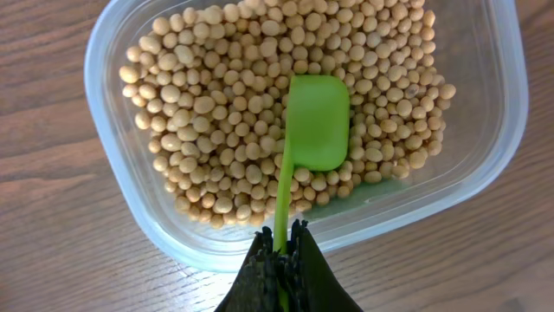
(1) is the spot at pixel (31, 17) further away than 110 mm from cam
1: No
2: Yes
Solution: 2
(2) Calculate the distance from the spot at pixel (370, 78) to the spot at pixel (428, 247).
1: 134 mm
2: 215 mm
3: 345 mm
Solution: 1
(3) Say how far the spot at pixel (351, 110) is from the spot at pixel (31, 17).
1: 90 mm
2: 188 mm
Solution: 2
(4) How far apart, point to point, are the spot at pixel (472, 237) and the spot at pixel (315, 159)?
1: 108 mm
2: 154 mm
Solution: 2
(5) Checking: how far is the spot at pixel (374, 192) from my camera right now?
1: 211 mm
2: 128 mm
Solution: 2
